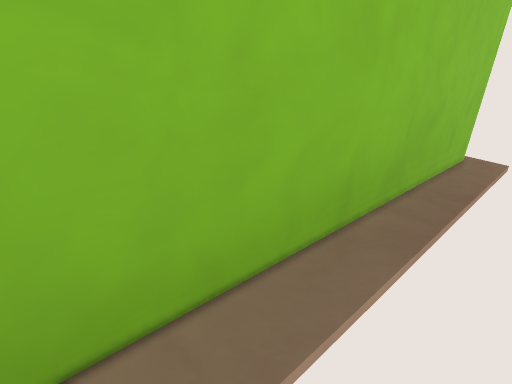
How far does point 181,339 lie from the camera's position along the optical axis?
0.980m

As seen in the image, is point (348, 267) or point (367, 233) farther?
point (367, 233)

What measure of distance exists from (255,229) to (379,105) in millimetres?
868

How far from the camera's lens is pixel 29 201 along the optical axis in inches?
25.73

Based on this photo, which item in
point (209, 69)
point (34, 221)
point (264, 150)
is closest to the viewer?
point (34, 221)

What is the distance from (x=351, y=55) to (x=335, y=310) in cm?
88.1

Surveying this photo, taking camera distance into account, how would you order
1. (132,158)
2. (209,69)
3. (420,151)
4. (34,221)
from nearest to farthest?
(34,221)
(132,158)
(209,69)
(420,151)

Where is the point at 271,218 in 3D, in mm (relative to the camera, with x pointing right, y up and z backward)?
(53, -90, -1268)

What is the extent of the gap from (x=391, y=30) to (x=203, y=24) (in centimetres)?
101.1

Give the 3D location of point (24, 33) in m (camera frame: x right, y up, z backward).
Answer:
(-0.354, 0.243, -0.572)

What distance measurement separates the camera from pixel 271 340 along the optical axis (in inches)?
39.85

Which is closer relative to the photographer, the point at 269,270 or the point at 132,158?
the point at 132,158

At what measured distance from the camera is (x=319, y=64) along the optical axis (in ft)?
3.944

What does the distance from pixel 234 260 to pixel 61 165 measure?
25.01 inches

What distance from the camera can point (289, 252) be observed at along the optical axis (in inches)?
56.76

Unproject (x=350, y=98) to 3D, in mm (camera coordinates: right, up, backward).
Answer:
(362, 358, -1432)

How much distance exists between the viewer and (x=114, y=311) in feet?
2.869

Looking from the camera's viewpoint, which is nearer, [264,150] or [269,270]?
[264,150]

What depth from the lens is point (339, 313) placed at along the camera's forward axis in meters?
1.153

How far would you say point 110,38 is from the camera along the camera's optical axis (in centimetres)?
67.3

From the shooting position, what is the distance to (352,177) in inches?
65.98

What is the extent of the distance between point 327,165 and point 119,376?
995 millimetres

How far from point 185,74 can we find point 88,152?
270mm
